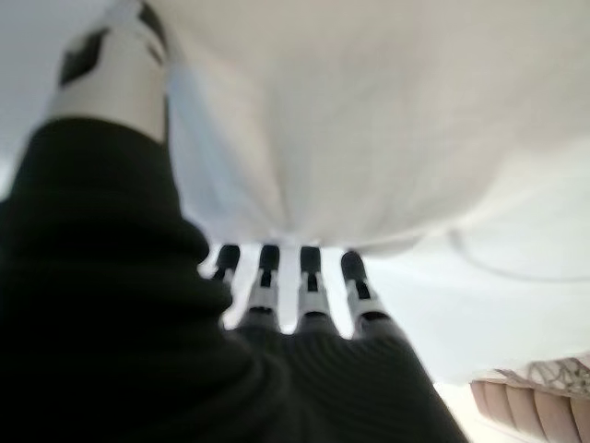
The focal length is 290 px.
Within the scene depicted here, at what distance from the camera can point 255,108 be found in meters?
0.11
